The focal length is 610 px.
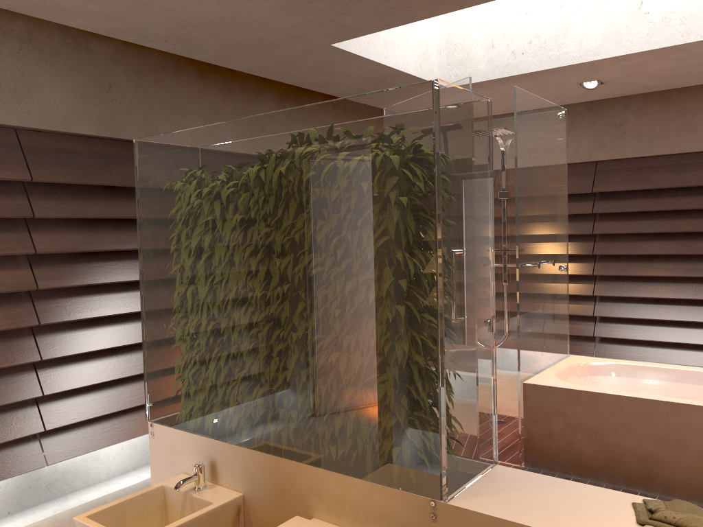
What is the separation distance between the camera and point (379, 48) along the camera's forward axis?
156 inches

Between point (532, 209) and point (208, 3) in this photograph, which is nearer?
point (208, 3)

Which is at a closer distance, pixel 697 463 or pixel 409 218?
pixel 409 218

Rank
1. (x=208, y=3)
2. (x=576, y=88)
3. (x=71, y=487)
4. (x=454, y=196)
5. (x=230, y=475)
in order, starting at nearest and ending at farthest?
(x=454, y=196) < (x=230, y=475) < (x=208, y=3) < (x=71, y=487) < (x=576, y=88)

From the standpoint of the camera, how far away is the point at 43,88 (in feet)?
10.8

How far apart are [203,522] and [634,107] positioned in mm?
4986

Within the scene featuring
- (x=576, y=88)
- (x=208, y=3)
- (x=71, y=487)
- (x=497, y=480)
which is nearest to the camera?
(x=497, y=480)

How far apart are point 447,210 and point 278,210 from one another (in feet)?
2.06

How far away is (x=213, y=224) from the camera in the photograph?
7.48ft

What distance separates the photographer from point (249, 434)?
7.30 ft

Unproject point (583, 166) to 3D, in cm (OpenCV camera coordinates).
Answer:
(218, -91, 572)

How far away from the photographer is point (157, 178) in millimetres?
2472

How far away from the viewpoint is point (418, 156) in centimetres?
173

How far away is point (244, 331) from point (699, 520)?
58.4 inches

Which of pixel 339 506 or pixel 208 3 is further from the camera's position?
pixel 208 3

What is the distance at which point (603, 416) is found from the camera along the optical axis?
3267 millimetres

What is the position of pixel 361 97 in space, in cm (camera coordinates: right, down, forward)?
(3, -50, 184)

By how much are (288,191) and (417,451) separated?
3.03 feet

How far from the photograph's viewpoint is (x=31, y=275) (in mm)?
3207

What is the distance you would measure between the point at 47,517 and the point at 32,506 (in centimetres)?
19

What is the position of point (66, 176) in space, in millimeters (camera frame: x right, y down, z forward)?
(-1560, -479, 3331)

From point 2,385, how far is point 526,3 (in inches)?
161

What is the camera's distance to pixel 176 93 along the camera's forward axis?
398 cm
